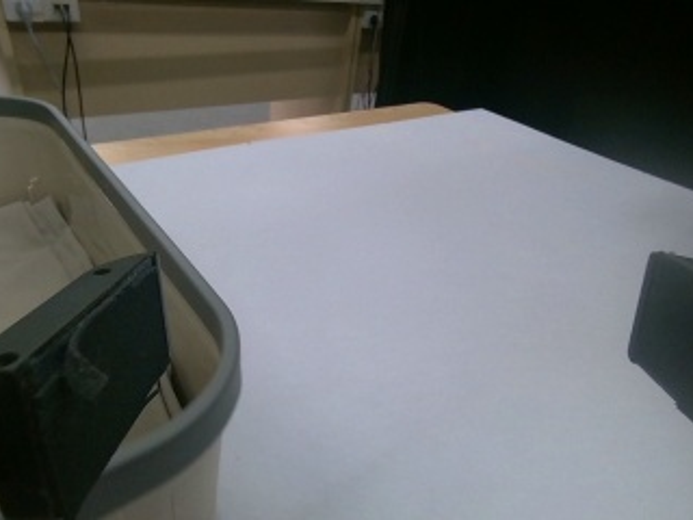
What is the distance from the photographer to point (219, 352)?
13.8 centimetres

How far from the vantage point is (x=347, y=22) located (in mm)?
1837

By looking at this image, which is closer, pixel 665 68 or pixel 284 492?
pixel 284 492

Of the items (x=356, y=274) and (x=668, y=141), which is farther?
(x=668, y=141)

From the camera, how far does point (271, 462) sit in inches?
7.93

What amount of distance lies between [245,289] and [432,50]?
1388mm

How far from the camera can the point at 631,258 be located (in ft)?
1.271

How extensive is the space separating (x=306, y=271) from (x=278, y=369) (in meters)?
0.090

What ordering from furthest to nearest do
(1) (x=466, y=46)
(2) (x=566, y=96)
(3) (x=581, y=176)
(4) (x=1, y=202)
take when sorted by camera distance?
1. (1) (x=466, y=46)
2. (2) (x=566, y=96)
3. (3) (x=581, y=176)
4. (4) (x=1, y=202)

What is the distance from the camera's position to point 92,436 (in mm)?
67

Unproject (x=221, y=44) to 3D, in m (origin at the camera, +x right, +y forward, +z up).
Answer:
(-0.420, 1.585, 0.728)

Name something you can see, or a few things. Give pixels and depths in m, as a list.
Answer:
- grey-rimmed beige plastic bin (204, 326): 0.149 m

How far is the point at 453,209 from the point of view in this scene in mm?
426

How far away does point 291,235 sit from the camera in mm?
356

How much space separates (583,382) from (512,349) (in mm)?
42

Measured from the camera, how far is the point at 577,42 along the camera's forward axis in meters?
0.998

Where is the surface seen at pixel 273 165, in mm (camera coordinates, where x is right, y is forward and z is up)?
(-70, 456, 91)

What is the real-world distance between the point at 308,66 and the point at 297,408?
1818mm
